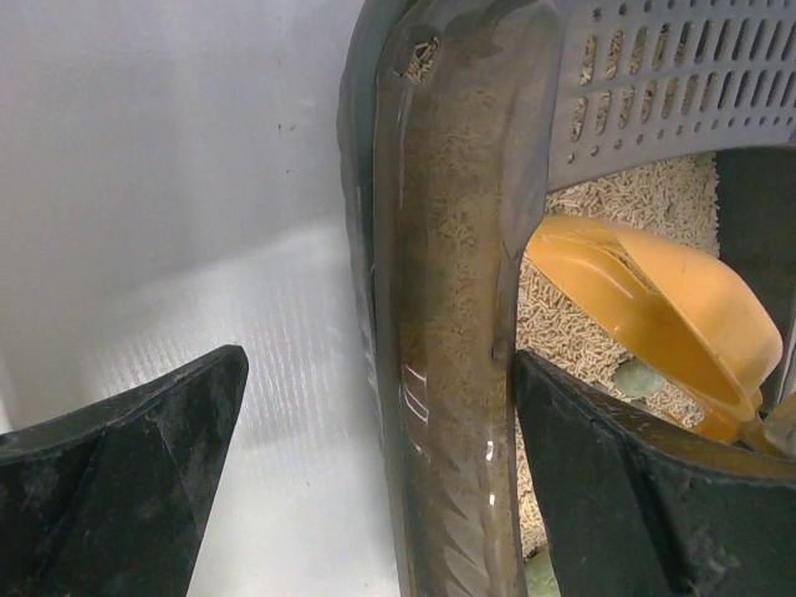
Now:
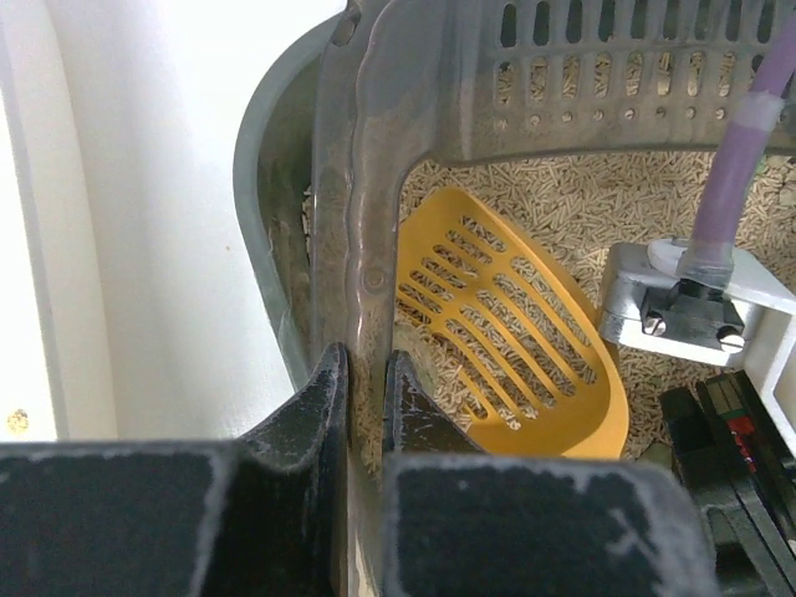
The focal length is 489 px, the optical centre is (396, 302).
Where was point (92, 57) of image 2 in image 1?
out of view
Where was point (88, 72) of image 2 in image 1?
out of view
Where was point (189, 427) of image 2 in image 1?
hidden
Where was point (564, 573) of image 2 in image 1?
on the gripper
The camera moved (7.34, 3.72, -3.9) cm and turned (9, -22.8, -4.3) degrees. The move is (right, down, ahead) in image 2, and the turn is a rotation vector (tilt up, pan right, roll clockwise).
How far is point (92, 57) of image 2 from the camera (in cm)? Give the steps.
Match in image 1: out of view, so can't triangulate
Depth ≈ 21.8 cm
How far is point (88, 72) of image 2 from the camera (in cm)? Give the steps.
Match in image 1: out of view, so can't triangulate
Depth ≈ 21.9 cm
